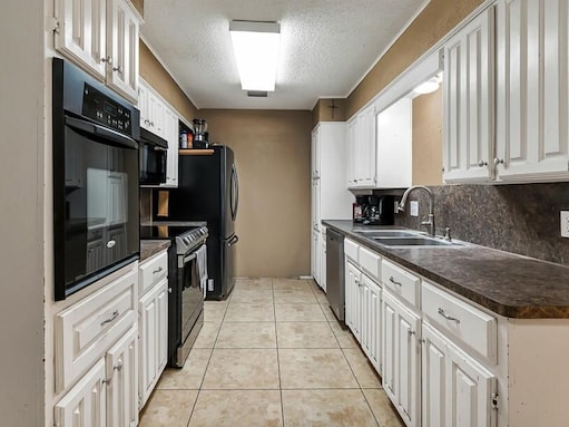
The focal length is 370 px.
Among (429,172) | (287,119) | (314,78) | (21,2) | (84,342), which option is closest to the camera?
(21,2)

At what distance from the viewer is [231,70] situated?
3.93 m

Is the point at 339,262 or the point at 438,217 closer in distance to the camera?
the point at 438,217

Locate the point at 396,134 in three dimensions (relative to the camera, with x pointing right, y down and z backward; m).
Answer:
(1.07, -0.76, -3.63)

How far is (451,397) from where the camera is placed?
1420mm

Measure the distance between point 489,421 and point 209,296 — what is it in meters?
3.55

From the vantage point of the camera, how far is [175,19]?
9.25ft

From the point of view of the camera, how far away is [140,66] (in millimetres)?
3121

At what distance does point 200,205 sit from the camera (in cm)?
431

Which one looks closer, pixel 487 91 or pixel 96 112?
pixel 96 112

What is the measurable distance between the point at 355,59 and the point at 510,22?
7.18 ft

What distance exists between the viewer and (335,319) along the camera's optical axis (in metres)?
3.80

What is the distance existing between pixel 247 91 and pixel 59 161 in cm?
388

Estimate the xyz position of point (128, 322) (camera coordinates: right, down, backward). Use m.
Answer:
(-0.70, 0.49, -1.66)

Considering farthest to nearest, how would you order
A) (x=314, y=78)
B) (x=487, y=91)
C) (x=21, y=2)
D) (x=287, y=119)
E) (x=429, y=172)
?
(x=287, y=119), (x=314, y=78), (x=429, y=172), (x=487, y=91), (x=21, y=2)

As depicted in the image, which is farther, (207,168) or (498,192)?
(207,168)

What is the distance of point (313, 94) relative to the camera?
4810 mm

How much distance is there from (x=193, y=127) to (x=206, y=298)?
2.30 metres

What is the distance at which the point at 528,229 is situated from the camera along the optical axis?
1879 millimetres

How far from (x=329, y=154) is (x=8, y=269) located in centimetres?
411

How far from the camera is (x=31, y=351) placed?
1048 millimetres

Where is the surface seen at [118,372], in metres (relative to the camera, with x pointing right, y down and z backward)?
(-0.69, 0.67, -1.54)

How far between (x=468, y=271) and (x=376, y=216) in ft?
7.85
